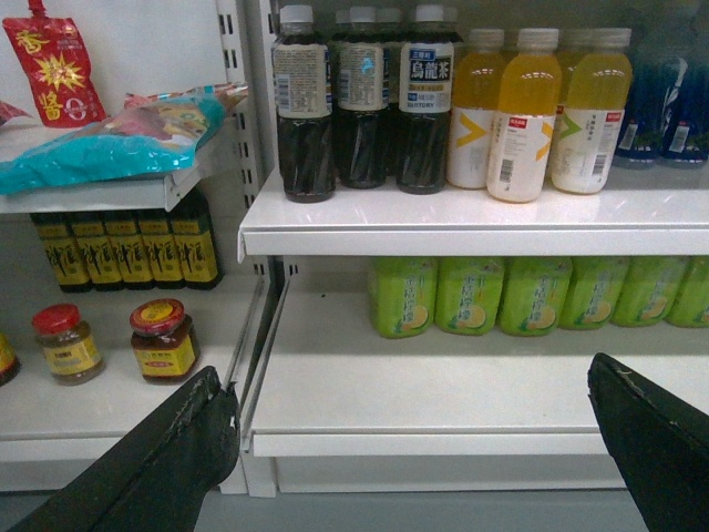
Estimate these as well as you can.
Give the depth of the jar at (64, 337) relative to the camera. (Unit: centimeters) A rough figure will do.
61 centimeters, roughly.
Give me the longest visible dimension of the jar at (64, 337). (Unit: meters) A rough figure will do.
I make the jar at (64, 337) about 0.12 meters.
